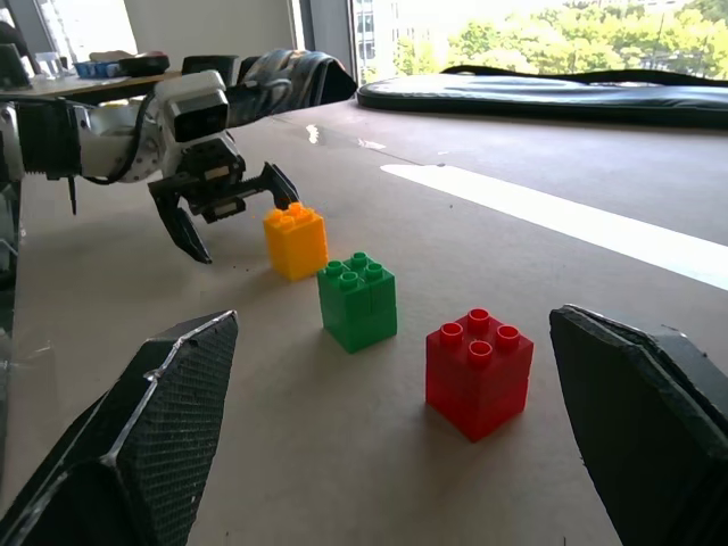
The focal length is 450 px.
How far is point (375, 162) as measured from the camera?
519mm

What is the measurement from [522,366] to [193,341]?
133 mm

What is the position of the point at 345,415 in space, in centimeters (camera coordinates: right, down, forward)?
(-0.5, 6.1, 19.6)

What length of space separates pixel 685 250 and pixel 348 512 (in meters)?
0.271

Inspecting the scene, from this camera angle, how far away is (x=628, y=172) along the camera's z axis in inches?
16.70

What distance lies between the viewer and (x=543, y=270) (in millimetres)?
286

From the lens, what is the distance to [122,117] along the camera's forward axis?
0.371 metres

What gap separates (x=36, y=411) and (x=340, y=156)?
413 millimetres

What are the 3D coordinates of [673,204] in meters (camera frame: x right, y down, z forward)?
(0.250, -0.055, 0.353)

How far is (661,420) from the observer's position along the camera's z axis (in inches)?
2.53

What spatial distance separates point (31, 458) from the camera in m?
0.194

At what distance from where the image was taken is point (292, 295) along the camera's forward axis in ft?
0.935

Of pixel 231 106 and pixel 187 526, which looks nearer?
pixel 187 526

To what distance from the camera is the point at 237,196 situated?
1.153 feet

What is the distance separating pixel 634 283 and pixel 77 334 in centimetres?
33.1

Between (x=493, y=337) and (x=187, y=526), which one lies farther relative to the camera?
(x=493, y=337)

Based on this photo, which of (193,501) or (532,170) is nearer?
(193,501)
